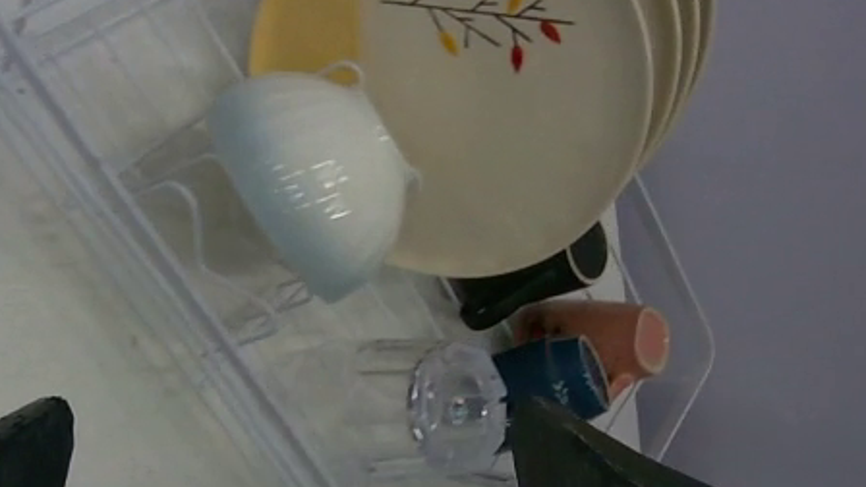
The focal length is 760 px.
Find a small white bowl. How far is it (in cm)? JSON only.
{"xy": [306, 151], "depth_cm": 32.1}
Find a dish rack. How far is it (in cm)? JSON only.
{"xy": [113, 47], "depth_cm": 39.8}
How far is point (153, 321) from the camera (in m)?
0.395
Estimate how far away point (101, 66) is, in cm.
39.3
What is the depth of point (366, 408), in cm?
38.3
